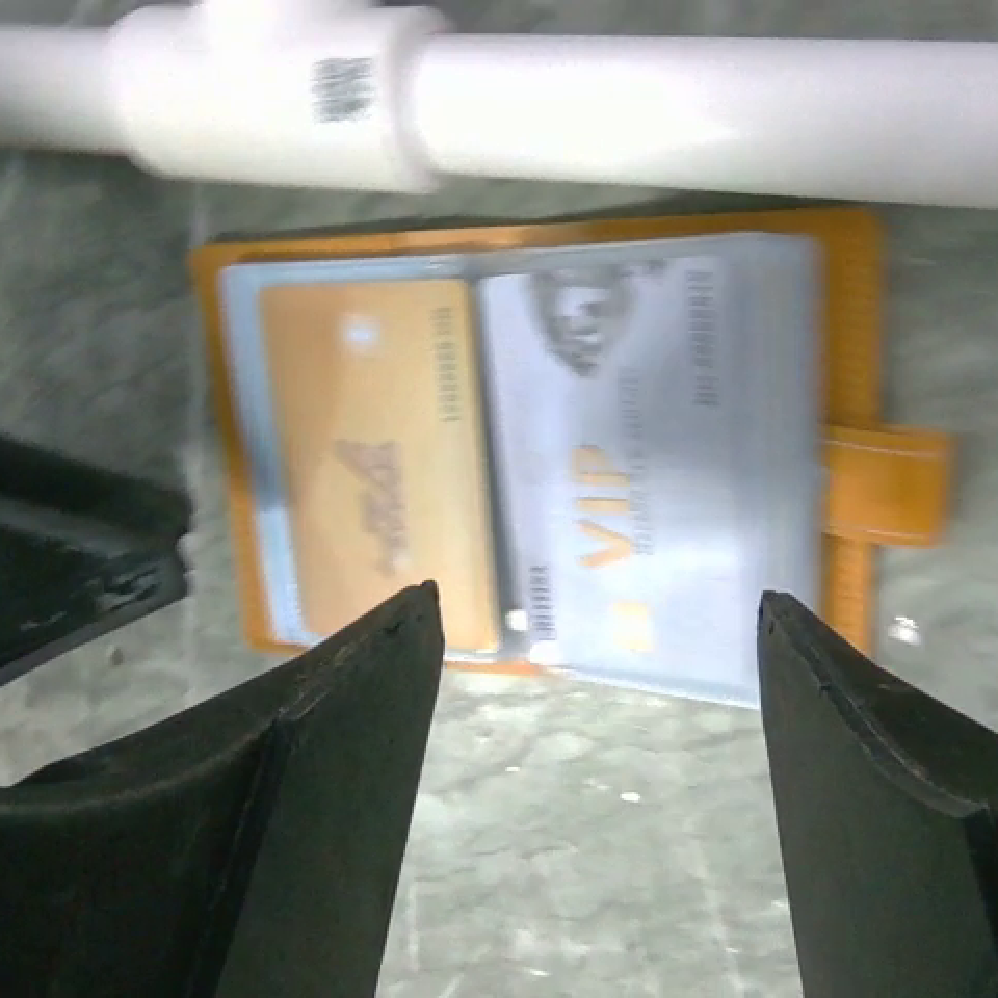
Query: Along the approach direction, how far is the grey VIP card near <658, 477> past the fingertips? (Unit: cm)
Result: 4.0
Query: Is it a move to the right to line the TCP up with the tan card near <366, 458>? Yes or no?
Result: No
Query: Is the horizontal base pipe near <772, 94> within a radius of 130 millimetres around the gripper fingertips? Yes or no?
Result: Yes
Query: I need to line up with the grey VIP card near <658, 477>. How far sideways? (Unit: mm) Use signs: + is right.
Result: 11
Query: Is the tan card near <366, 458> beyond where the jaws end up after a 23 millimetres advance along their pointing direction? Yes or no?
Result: Yes
